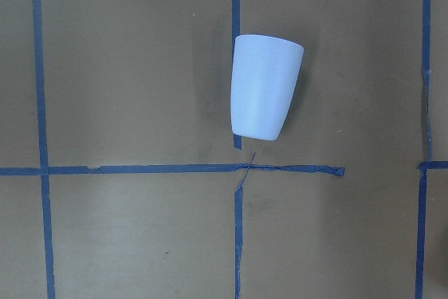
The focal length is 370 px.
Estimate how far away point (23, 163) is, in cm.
46.4
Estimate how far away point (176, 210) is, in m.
0.471
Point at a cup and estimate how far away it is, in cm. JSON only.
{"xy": [267, 61], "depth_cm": 39.4}
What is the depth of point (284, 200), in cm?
47.3
